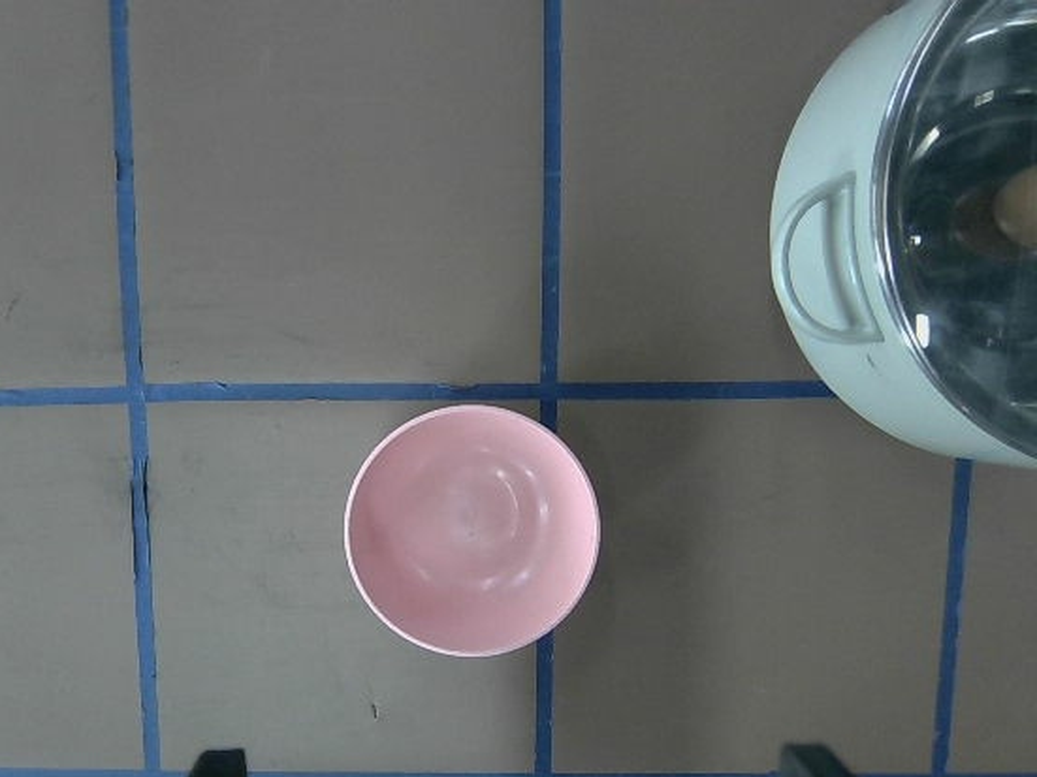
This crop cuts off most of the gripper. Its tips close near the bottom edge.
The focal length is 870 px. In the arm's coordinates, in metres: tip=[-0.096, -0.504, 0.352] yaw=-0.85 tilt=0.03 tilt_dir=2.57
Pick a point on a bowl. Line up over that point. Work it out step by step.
Bowl: at (469, 525)
Where the gripper would land: (479, 486)
Offset right in the image ≈ -0.006 m
Offset up in the image ≈ -0.023 m
Image right, in the arm's axes = (cos(yaw), sin(yaw)) = (cos(-0.85), sin(-0.85)) = (0.660, -0.751)
Image up, in the arm's axes = (-sin(yaw), cos(yaw)) = (0.751, 0.660)
Move = offset right · image right + offset up · image up = -0.006 · (0.660, -0.751) + (-0.023) · (0.751, 0.660) = (-0.021, -0.011) m
Target = tip + move = (-0.096, -0.504) + (-0.021, -0.011) = (-0.117, -0.515) m
Distance to move = √((-0.021)² + (-0.011)²) = 0.024 m
Lined up before the move (within 0.02 m)? 0.024 ≥ 0.02, so no
